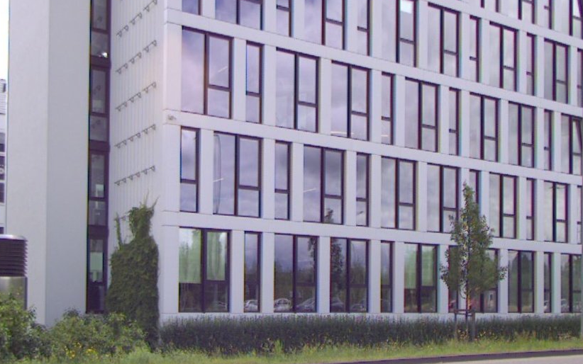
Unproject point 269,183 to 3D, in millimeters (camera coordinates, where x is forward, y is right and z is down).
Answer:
(27334, -885, 81)

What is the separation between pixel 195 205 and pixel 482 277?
36.4ft

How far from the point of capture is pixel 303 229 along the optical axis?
28029mm

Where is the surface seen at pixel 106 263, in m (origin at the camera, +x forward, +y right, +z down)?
(29.24, -7.96, 3.29)

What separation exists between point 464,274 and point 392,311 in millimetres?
4812

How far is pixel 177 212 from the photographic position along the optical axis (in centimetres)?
2497

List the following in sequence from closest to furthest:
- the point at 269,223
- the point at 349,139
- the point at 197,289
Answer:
the point at 197,289 → the point at 269,223 → the point at 349,139

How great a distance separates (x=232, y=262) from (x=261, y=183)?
10.5ft

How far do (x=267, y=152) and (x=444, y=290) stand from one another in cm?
1092

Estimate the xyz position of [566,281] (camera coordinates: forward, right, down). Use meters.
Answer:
(37.42, 14.35, 5.09)

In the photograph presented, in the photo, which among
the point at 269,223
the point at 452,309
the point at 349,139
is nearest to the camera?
the point at 269,223

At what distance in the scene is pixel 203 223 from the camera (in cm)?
2550

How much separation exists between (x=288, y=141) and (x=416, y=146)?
22.6ft

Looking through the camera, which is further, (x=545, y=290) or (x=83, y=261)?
(x=545, y=290)

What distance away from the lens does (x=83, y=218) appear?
2900 centimetres

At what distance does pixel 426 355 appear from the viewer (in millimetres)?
14768

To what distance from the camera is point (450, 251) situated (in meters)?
26.9

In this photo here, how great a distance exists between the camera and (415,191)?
31.7 metres

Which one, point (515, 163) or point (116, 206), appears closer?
point (116, 206)

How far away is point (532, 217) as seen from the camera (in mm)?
36151

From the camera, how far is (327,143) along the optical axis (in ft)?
95.8

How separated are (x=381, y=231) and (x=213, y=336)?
9720mm

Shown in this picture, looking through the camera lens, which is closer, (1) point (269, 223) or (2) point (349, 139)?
(1) point (269, 223)
